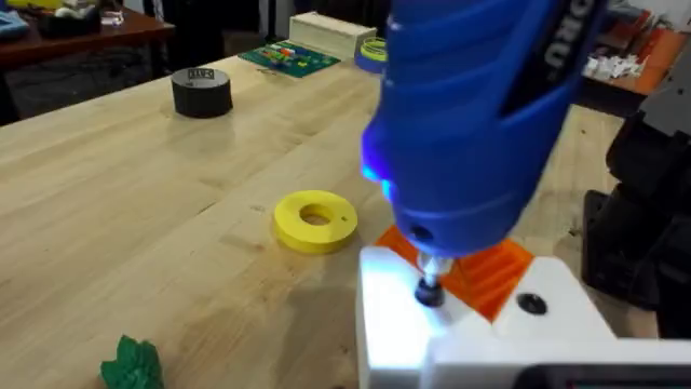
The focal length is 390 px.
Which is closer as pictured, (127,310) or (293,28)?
(127,310)

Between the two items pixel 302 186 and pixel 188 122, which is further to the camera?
pixel 188 122

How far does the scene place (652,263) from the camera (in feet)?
1.415

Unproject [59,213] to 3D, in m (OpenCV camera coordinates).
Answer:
(-0.286, 0.015, 0.398)

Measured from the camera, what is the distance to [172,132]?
1.817 ft

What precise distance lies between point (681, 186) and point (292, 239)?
362mm

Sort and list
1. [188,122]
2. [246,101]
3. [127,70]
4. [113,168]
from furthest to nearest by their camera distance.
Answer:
[127,70], [246,101], [188,122], [113,168]

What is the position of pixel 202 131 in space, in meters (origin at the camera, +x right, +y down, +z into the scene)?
(-0.201, -0.096, 0.565)

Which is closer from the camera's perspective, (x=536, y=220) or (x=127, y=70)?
(x=536, y=220)

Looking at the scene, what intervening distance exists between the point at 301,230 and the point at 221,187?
12.9 cm

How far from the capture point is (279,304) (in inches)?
13.49

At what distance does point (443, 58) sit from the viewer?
0.273 feet

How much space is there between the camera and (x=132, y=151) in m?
0.502

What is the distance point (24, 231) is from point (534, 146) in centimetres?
44.7

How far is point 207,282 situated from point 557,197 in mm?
469

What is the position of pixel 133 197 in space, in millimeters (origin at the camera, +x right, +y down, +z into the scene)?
(-230, -1, 432)

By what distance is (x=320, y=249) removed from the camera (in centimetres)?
39.3

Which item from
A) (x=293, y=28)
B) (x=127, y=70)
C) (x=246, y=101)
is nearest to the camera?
(x=246, y=101)

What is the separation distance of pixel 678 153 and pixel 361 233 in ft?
0.974

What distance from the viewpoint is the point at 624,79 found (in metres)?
1.586

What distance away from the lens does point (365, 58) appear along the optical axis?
86.8 centimetres

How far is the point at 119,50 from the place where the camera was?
3268mm

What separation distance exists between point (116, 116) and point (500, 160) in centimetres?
61.2
